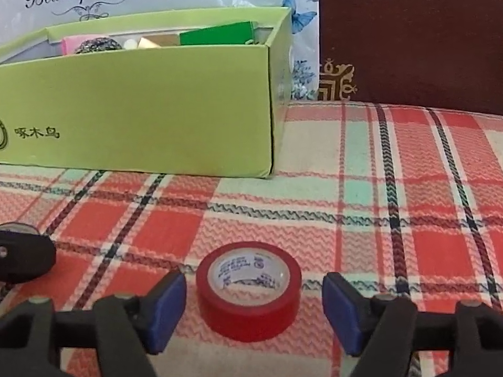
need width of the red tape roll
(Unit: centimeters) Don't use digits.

four centimetres

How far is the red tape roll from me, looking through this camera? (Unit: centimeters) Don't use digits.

eighteen centimetres

